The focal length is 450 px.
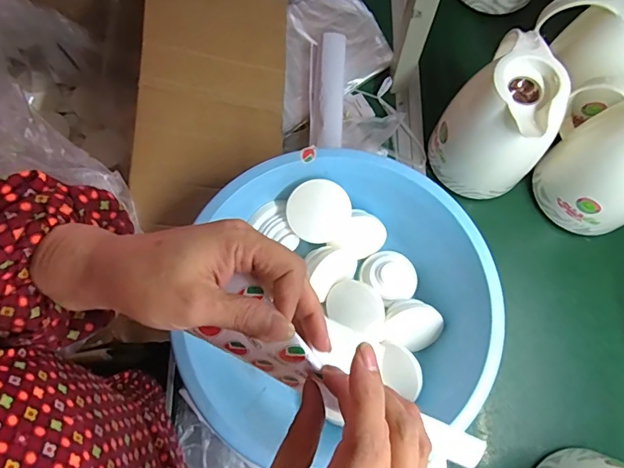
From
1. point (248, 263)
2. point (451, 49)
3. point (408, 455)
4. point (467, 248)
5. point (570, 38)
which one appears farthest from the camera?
point (451, 49)

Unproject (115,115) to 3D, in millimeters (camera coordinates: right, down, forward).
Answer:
(-384, -232, 880)

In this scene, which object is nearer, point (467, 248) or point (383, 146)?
point (467, 248)

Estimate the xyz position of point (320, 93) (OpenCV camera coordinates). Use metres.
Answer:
(0.013, -0.223, 0.713)

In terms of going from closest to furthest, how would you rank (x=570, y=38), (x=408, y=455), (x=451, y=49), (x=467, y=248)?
1. (x=408, y=455)
2. (x=467, y=248)
3. (x=570, y=38)
4. (x=451, y=49)

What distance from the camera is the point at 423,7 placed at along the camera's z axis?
57.4 centimetres

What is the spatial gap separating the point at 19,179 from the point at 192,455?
46.3 cm

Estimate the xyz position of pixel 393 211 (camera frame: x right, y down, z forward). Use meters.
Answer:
(0.114, -0.031, 0.628)

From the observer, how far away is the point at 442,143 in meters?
0.653

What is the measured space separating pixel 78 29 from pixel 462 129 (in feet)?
2.148

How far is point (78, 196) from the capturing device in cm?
31.4

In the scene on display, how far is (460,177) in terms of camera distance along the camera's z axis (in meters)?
0.673

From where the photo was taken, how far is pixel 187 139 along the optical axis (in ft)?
2.195

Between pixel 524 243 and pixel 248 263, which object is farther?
pixel 524 243

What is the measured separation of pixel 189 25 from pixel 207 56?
51 mm

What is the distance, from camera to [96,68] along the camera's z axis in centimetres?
80.9

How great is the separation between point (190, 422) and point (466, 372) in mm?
375

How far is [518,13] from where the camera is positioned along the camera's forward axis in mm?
801

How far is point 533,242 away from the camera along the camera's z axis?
2.314ft

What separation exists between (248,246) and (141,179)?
0.417 meters

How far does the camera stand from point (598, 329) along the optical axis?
0.661m

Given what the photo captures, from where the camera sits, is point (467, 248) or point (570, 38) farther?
point (570, 38)

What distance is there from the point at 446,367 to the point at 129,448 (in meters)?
0.398
